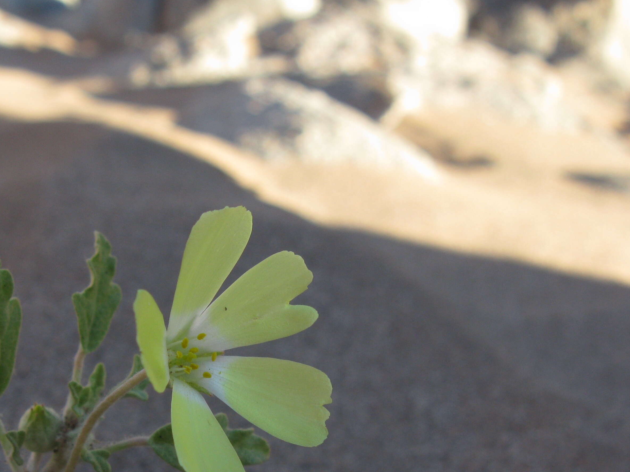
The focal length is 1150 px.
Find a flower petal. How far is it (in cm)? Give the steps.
Pixel: (208, 262)
Edges: (169, 338), (236, 207)
Apparent size = sqrt((236 - 169)^2 + (338 - 207)^2) = 147 px
True size: about 1.7 cm
Depth = focal length * true size / apparent size = 1150 * 1.7 / 147 = 13.3 cm
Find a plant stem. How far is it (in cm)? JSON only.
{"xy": [83, 440], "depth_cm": 13.8}
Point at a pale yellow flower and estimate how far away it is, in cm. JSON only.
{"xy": [224, 332], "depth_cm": 13.8}
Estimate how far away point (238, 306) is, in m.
0.139
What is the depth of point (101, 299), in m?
0.148
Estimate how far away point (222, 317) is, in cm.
13.9
